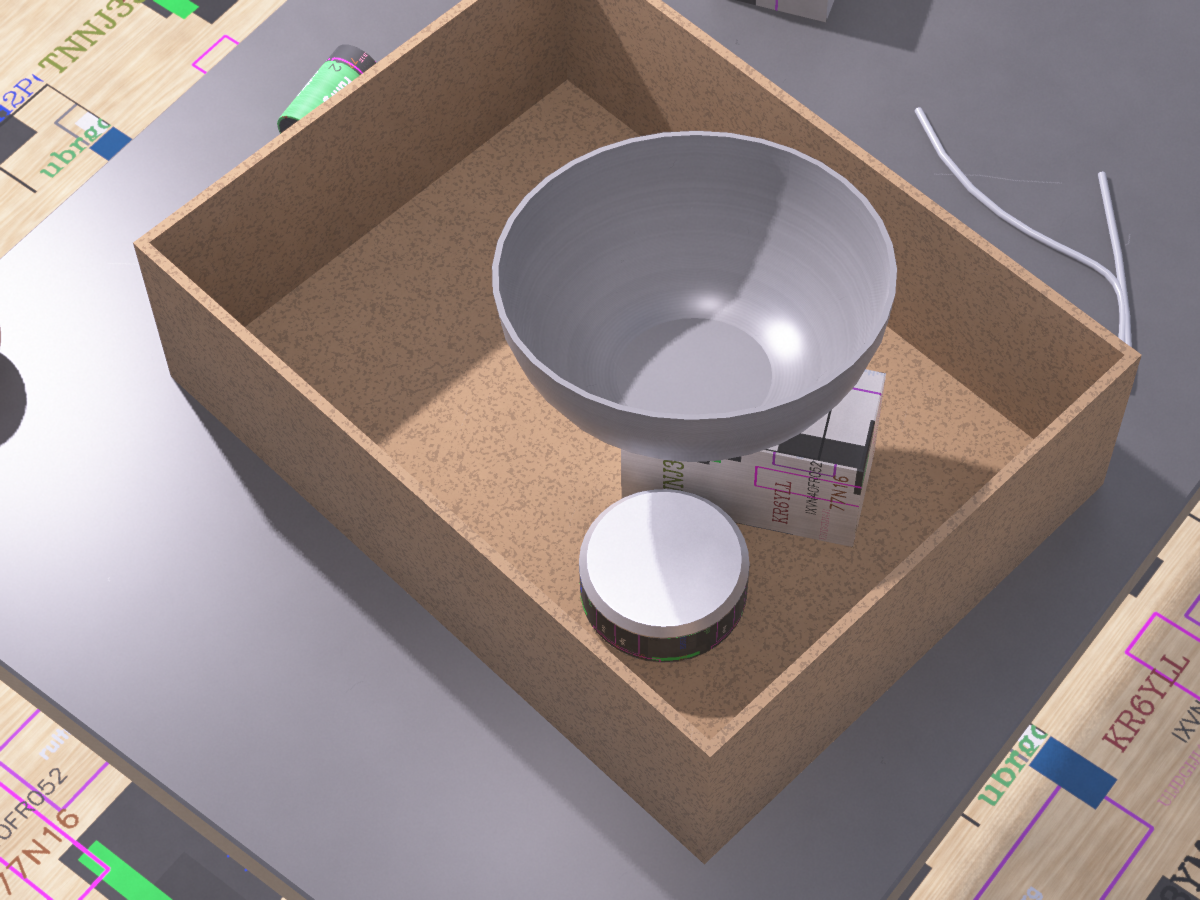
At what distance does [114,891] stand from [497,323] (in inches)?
37.67

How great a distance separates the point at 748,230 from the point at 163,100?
4.756 ft

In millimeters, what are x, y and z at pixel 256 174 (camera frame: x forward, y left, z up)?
(1293, 176, 141)

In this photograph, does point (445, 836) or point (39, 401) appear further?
point (39, 401)

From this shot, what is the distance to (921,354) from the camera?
136.0 cm

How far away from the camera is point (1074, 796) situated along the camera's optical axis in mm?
2178

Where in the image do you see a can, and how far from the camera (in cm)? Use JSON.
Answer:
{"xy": [663, 575], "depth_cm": 124.9}

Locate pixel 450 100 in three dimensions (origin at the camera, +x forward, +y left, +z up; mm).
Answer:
(1386, 82, 192)

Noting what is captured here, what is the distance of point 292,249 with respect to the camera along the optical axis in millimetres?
1362

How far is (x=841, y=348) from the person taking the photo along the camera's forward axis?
4.044 ft

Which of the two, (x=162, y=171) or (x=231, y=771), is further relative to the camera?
(x=162, y=171)

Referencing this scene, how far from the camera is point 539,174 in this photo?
1.43m

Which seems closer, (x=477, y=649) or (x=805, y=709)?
(x=805, y=709)

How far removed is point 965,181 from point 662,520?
298 mm

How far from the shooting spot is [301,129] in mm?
1298

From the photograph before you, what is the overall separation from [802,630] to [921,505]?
97 mm

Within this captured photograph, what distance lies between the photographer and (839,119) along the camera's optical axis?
1.45m

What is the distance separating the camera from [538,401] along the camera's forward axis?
134.7cm
